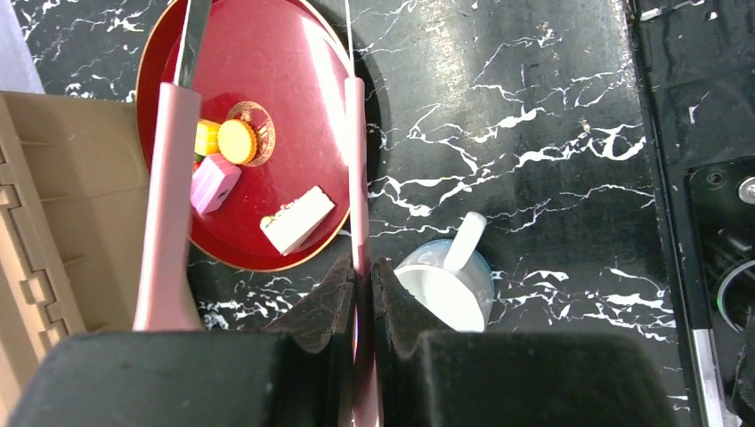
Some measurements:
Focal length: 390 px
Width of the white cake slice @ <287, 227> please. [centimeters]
about 3.7cm

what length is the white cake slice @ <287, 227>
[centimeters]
about 7.2cm

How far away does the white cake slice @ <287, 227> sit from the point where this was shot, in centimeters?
about 38.3cm

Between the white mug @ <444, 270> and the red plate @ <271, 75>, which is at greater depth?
the red plate

